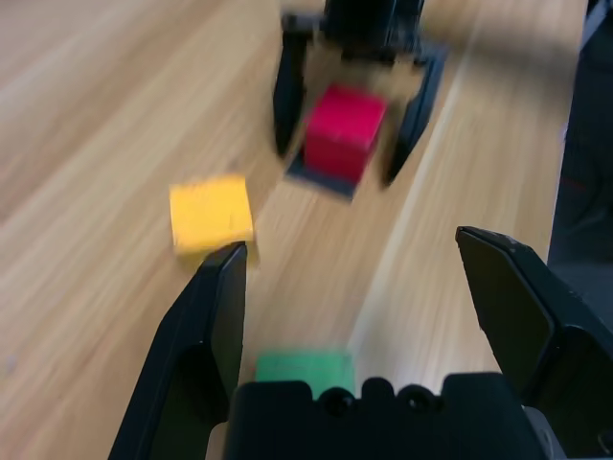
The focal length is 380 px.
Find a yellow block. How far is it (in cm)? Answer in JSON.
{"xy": [209, 211], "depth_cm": 19.1}
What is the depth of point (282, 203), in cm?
23.9
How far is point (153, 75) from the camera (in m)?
0.291
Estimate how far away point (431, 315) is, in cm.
20.6
